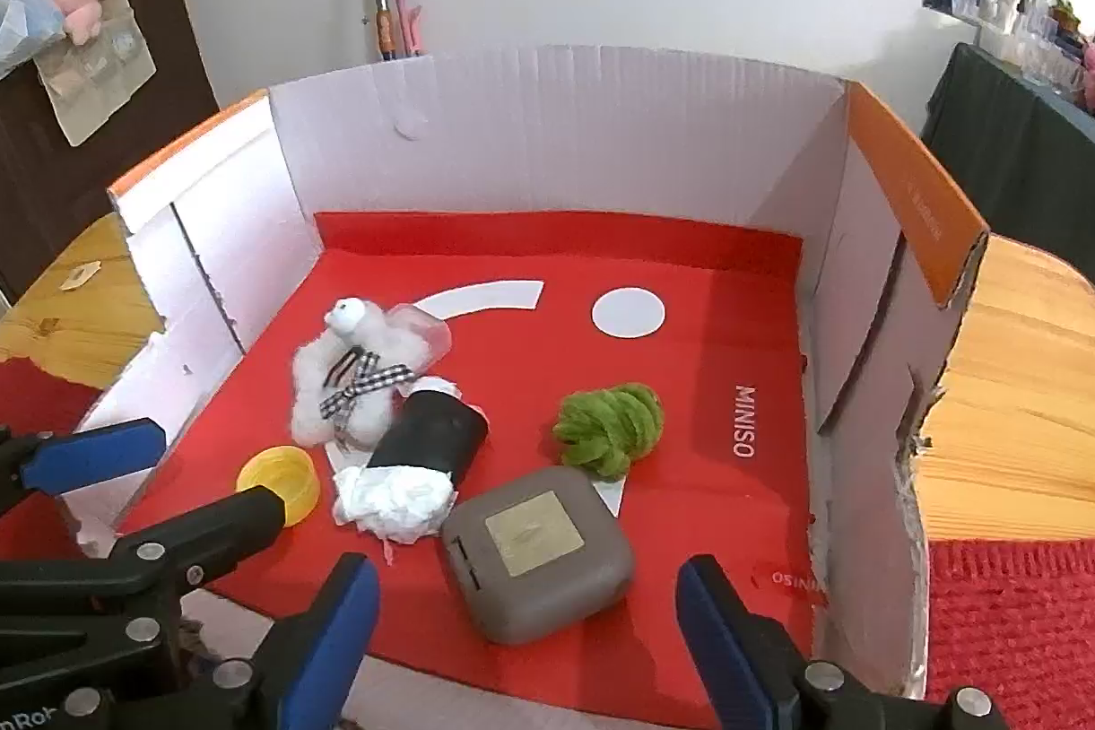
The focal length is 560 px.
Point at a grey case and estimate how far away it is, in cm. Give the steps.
Pixel: (540, 554)
Edges: (461, 588), (616, 518)
Span in pixels = sqrt((616 - 461)^2 + (588 - 518)^2) = 170 px
Actual span ≈ 4.7 cm
Depth = focal length * actual span / span in pixels = 560 * 4.7 / 170 = 15.5 cm
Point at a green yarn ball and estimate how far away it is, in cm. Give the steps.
Pixel: (610, 424)
Edges: (557, 445), (663, 425)
Span in pixels = sqrt((663 - 557)^2 + (445 - 425)^2) = 108 px
Actual span ≈ 3.5 cm
Depth = focal length * actual span / span in pixels = 560 * 3.5 / 108 = 18.1 cm
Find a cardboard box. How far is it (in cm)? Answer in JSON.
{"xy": [556, 110], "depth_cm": 21.3}
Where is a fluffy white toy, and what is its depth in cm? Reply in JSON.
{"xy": [350, 379], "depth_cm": 20.2}
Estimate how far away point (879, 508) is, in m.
0.128
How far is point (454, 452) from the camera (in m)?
0.180
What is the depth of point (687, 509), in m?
0.172
